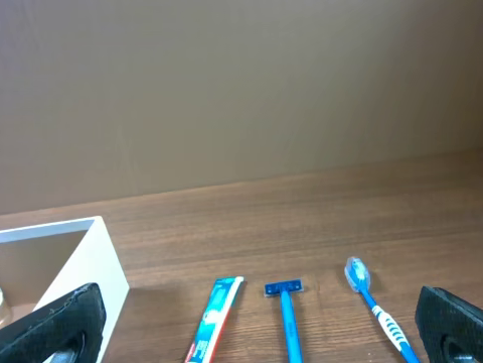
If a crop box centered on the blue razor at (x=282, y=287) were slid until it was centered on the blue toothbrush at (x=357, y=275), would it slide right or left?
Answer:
right
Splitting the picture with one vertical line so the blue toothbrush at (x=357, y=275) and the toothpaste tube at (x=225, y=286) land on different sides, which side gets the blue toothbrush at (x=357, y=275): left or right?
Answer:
right
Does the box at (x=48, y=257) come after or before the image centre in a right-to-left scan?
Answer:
after
